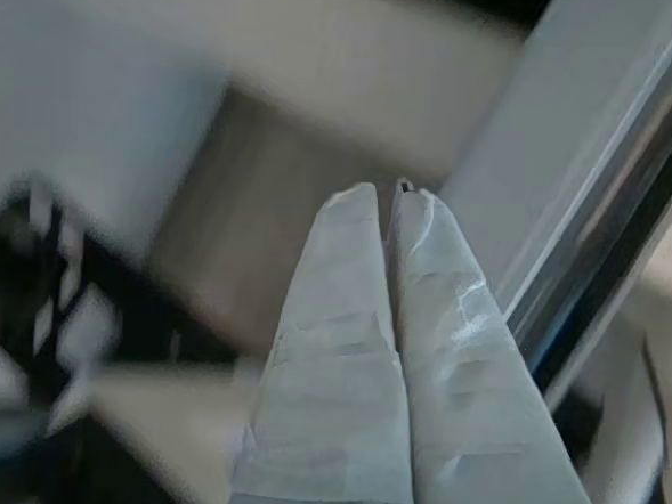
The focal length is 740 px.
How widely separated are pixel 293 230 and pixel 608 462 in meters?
0.681

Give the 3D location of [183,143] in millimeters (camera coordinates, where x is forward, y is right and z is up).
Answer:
(1377, -290, 206)

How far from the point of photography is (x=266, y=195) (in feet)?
4.622

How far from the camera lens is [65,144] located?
1177 mm

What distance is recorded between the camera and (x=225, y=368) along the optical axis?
56.6cm

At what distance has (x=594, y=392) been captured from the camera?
955mm

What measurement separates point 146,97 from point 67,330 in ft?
2.362

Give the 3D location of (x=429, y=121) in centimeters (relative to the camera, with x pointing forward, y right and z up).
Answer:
(49.3, 6.2, 8.7)

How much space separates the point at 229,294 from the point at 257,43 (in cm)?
91.9

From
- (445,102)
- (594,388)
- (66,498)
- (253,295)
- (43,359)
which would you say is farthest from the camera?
(253,295)

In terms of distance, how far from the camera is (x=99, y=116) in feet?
3.932

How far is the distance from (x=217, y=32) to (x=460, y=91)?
20.5cm

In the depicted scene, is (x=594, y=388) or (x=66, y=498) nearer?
(x=66, y=498)

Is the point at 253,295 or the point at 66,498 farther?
the point at 253,295

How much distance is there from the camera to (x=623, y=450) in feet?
3.087

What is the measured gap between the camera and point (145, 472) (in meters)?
0.318

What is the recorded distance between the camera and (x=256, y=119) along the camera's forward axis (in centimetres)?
142.6

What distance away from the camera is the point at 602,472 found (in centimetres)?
93.8

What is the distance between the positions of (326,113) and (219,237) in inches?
37.36

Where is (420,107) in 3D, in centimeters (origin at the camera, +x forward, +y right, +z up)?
(49.7, 5.6, 9.7)

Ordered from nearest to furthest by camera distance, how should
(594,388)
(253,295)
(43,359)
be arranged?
(43,359) < (594,388) < (253,295)

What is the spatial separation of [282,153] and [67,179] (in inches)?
15.75
